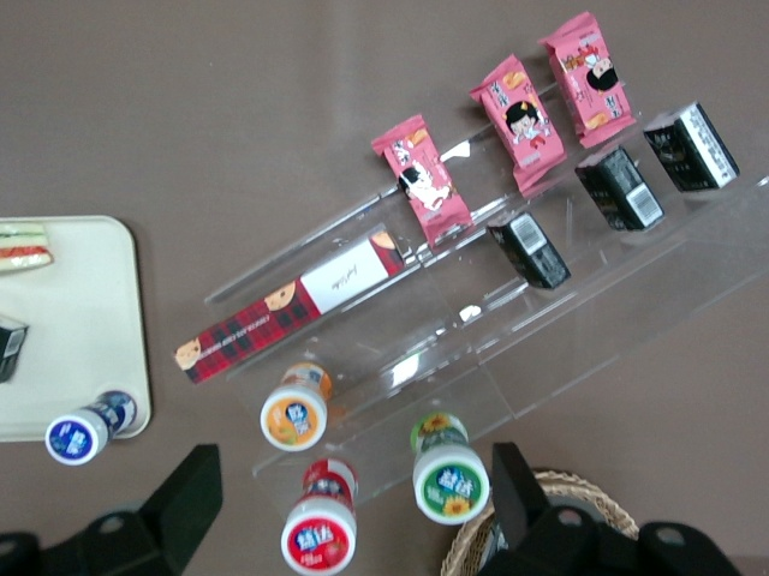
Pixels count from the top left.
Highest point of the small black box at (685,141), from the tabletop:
14.5 centimeters
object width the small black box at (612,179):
4.5 centimeters
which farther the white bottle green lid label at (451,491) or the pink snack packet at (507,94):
the pink snack packet
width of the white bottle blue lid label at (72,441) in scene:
4.3 centimeters
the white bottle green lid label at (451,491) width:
4.3 centimeters
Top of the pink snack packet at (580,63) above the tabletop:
6.8 centimeters
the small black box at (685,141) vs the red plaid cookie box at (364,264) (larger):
the red plaid cookie box
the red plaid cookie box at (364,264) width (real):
4.3 centimeters
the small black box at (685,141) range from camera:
38.8 centimeters
